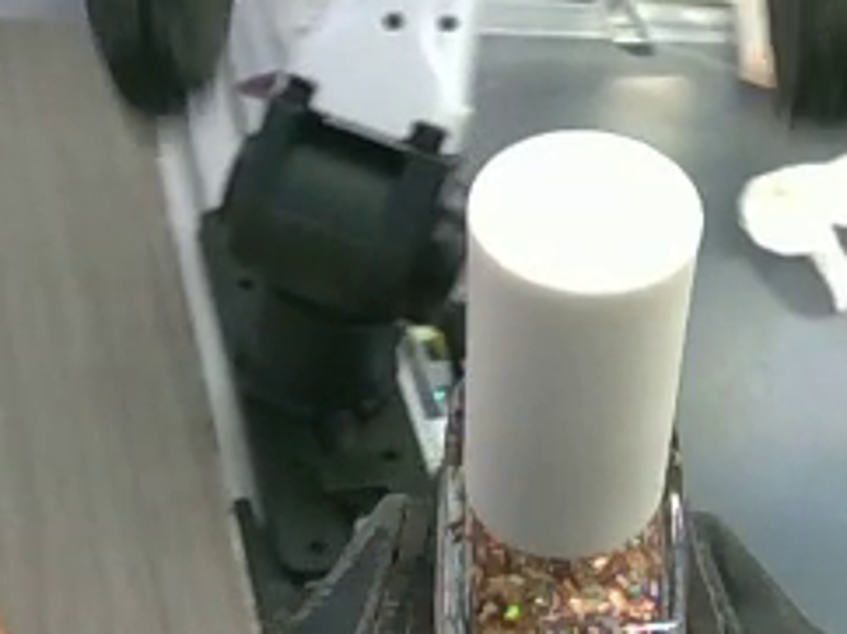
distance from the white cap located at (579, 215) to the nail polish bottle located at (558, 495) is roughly 2.3 centimeters
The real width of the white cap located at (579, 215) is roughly 1.4 centimeters.
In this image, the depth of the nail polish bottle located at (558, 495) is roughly 10.1 centimeters.
